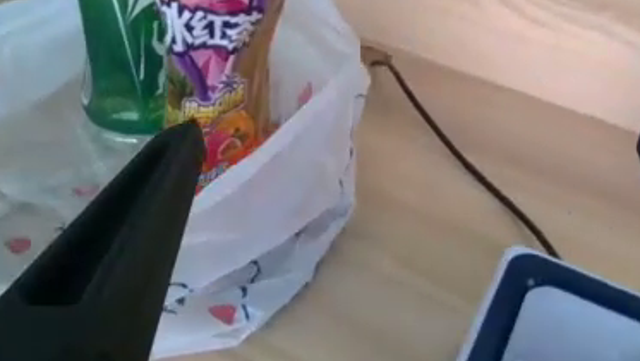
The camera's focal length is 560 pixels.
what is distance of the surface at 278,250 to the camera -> 27.0 cm
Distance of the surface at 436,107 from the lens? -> 42.4 cm
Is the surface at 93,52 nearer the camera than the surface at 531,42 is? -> yes
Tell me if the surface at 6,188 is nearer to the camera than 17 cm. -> no
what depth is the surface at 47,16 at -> 30.9 cm
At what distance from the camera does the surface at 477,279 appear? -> 28.3 cm
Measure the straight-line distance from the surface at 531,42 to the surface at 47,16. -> 34.8 cm
